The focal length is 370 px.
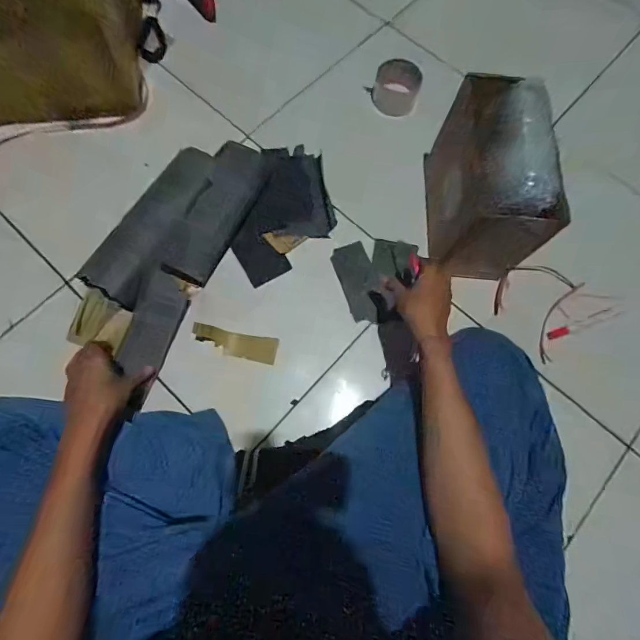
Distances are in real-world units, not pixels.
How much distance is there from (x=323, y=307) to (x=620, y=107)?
88.9 cm

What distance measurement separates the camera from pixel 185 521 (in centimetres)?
40.7

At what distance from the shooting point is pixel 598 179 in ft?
2.650

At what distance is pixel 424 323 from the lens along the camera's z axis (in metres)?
0.438

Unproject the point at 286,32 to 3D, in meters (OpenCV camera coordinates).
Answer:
(-0.068, -0.577, 0.741)

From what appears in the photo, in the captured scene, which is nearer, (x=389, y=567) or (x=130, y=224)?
(x=389, y=567)

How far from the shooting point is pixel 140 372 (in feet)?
1.680

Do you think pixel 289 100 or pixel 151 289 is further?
pixel 289 100

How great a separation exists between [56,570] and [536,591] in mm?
479

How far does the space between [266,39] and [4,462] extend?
844mm

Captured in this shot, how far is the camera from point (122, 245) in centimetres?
54.8

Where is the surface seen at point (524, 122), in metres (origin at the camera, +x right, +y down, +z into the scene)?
(0.255, -0.246, 0.461)

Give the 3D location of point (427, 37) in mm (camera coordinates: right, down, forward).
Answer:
(213, -563, 735)

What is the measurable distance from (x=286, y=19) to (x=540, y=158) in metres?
0.593

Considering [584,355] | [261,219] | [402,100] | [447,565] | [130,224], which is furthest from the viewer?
[584,355]

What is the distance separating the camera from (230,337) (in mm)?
564

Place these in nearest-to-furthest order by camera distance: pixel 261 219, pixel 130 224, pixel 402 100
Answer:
1. pixel 130 224
2. pixel 261 219
3. pixel 402 100

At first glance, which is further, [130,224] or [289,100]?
[289,100]

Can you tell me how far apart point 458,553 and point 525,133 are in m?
0.482

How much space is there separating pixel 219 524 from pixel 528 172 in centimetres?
55.3

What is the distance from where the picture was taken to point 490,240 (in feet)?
1.625

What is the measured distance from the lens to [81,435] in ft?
1.322

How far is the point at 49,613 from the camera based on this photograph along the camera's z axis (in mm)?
317
